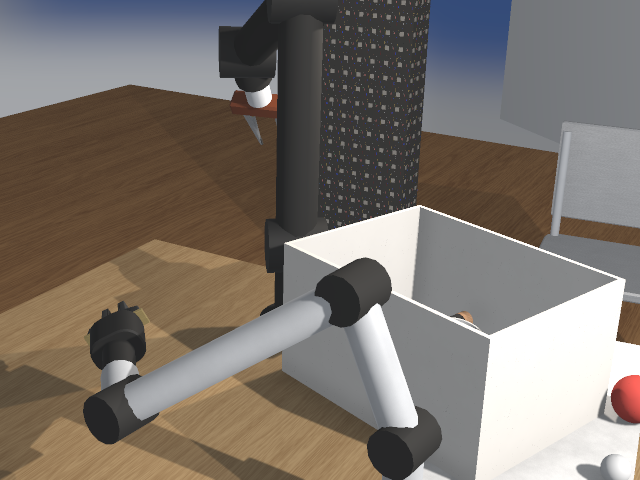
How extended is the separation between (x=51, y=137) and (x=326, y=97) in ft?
8.629

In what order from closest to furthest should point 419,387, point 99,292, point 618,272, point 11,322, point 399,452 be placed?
1. point 399,452
2. point 419,387
3. point 11,322
4. point 99,292
5. point 618,272

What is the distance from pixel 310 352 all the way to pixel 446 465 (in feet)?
0.942

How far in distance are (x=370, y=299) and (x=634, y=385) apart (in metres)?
0.533

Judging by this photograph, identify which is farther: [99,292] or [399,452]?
[99,292]

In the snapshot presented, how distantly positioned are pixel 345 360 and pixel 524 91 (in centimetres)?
529.8

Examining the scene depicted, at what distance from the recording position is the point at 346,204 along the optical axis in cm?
394.5

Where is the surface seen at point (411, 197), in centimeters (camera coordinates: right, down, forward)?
(38.1, -17.7, 389.4)

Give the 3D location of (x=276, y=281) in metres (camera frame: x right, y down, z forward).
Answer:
(-0.073, 0.070, 1.577)

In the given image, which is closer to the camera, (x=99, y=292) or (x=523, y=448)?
(x=523, y=448)

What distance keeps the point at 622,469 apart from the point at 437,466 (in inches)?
9.46

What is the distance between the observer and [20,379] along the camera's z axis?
145.0 centimetres

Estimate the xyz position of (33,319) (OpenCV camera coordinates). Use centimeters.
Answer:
(-50.4, 14.0, 164.4)

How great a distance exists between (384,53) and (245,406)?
97.75 inches

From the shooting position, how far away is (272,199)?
484.8 centimetres

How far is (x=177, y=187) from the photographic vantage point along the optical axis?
196.27 inches

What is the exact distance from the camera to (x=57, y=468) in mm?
1237

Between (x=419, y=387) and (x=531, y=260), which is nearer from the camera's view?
(x=419, y=387)

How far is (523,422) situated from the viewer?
125.5cm

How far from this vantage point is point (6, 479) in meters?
1.212

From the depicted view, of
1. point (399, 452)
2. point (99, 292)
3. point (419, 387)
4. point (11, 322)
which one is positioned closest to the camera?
point (399, 452)

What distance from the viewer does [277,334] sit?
105.7 centimetres

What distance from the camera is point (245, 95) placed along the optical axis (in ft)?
5.961
